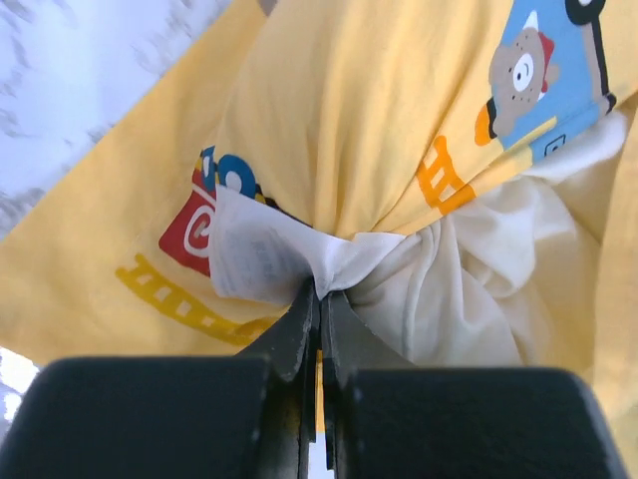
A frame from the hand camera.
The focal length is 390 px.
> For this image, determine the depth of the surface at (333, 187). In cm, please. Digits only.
12.4
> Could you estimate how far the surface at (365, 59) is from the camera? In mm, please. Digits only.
119
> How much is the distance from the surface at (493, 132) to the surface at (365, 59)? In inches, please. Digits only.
2.0
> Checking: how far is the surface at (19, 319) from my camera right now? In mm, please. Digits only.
142
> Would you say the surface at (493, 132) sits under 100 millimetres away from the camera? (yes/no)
no
